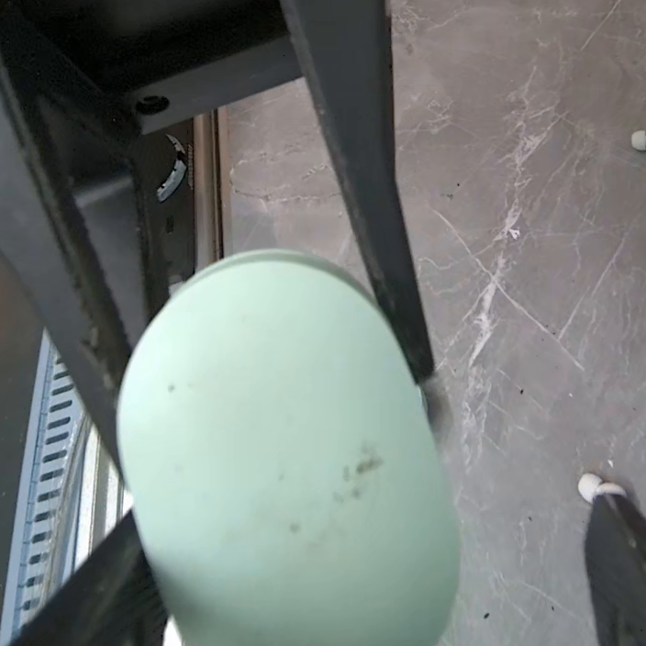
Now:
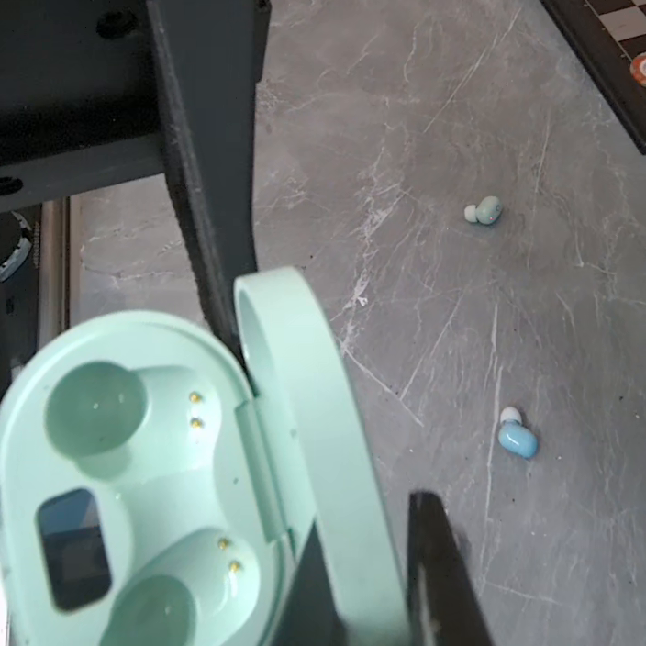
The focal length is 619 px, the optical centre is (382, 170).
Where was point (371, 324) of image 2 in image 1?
[524, 258]
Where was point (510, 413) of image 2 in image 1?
out of view
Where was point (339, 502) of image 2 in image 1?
moved
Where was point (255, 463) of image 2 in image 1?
moved
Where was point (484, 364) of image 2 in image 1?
out of view
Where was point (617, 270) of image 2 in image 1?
out of view
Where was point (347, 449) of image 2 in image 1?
moved
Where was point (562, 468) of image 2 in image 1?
out of view
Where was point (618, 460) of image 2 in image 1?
out of view
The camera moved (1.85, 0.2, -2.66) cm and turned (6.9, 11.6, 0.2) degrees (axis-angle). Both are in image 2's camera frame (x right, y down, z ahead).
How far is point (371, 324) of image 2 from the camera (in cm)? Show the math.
Same point in image 1: (524, 258)
Lens distortion: small, but non-square pixels can throw off triangulation
Depth by eye ≈ 41.9 cm
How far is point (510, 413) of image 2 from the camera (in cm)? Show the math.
Same point in image 1: out of view, so can't triangulate
Depth by eye ≈ 36.1 cm
